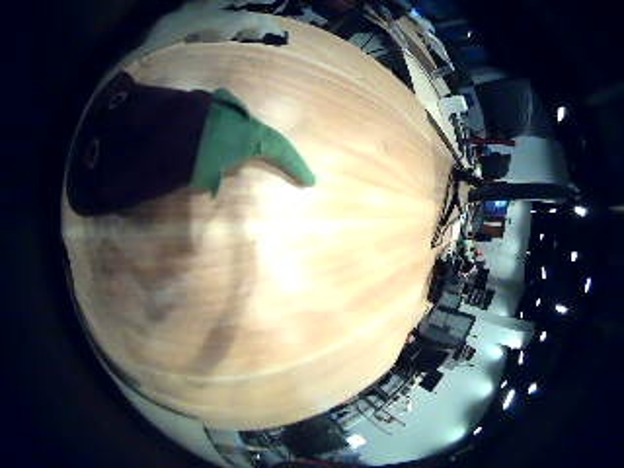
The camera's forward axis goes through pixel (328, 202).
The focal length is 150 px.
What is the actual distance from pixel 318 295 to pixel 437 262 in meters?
0.525

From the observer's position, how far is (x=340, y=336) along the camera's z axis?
5.82 inches

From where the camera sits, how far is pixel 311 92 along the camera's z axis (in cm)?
11.1

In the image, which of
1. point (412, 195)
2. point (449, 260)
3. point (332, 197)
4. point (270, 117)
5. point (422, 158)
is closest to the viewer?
point (270, 117)

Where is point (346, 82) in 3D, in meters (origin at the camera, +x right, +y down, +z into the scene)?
(0.022, -0.151, 0.132)

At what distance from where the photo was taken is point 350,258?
0.146m

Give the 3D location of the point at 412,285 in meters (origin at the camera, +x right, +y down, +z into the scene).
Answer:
(0.169, 0.144, 0.243)

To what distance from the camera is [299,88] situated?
105mm

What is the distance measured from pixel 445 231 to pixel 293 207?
620 mm

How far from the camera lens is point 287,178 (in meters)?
0.107

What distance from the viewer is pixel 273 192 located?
0.336ft

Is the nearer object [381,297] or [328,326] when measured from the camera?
[328,326]

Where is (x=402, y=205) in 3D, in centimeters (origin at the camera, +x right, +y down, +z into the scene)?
(10.9, -1.0, 19.6)

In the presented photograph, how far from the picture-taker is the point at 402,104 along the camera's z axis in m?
0.198

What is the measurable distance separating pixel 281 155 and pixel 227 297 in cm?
10.9

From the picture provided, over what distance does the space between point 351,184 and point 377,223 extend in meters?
0.058

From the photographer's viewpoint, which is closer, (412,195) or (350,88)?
(350,88)

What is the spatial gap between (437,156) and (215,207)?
586mm

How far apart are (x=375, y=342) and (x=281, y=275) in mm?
236

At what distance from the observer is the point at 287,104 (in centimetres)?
10.1

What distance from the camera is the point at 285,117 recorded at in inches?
4.01

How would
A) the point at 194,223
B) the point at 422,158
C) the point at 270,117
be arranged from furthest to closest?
the point at 422,158 → the point at 270,117 → the point at 194,223

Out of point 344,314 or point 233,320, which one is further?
point 344,314
